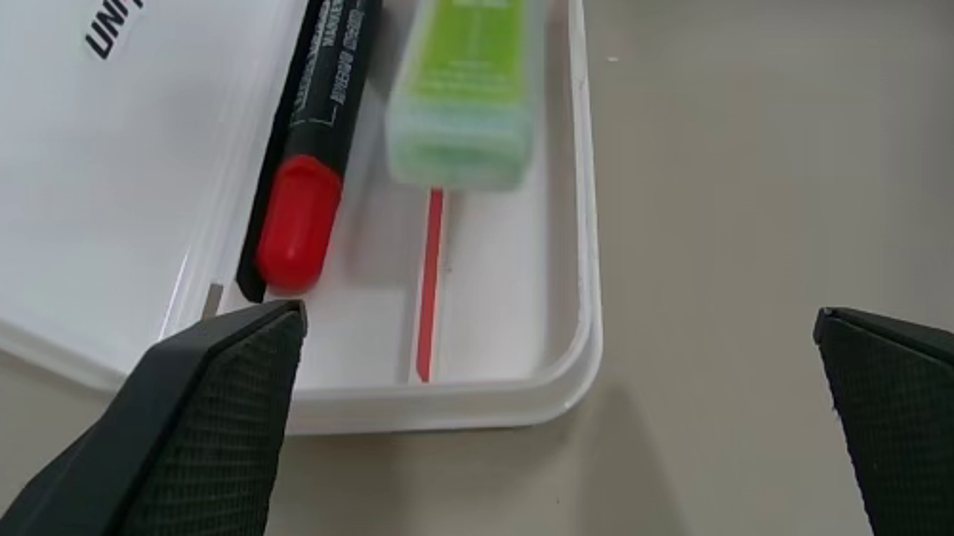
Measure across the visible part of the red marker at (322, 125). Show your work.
True size ≈ 1.6 cm
Edges: (292, 118), (352, 132)
Size in pixels = √((352 − 292)² + (132 − 118)²) = 62 px
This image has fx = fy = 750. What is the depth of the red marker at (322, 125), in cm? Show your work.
Depth = focal length × true size ÷ size in pixels = 750 × 1.6 ÷ 62 = 19.4 cm
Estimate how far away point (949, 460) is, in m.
0.07
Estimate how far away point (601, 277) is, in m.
0.18
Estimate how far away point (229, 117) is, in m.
0.20
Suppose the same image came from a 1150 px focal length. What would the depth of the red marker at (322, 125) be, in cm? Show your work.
Depth = focal length × true size ÷ size in pixels = 1150 × 1.6 ÷ 62 = 29.7 cm
